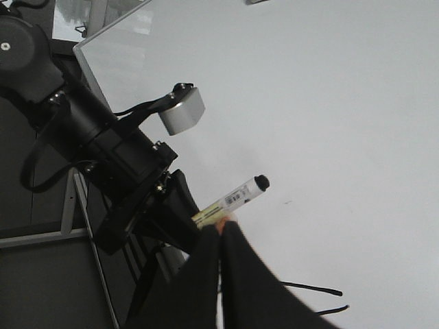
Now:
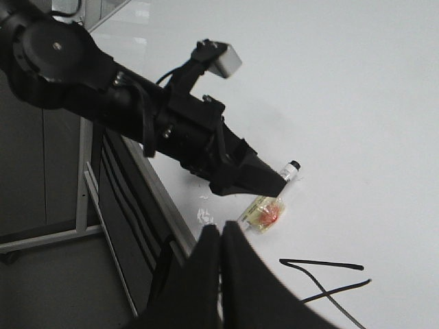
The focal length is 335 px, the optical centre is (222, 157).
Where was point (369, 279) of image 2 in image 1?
[347, 305]
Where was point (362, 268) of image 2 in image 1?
[341, 294]
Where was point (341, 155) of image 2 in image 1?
[328, 182]
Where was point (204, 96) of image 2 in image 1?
moved
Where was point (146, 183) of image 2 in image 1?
hidden
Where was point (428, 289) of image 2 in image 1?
[401, 319]
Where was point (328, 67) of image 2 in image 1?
[321, 95]
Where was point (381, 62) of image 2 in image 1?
[370, 96]
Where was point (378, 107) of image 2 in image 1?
[366, 138]
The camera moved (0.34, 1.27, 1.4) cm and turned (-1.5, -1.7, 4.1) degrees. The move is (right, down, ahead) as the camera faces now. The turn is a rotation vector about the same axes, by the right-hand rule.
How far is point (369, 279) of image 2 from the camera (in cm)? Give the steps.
Same point in image 1: (347, 305)
Lens distortion: small
Without the rotation = (347, 305) rotated by (1.5, 1.7, -4.1) degrees = (367, 287)
Parallax in y = 287 - 279 = 8 px, too small to triangulate
Estimated depth ~ 32.6 cm
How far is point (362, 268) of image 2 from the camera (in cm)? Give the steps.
Same point in image 1: (341, 294)
Lens distortion: small
Without the rotation = (341, 294) rotated by (1.5, 1.7, -4.1) degrees = (360, 276)
Parallax in y = 276 - 268 = 8 px, too small to triangulate
Estimated depth ~ 33.3 cm
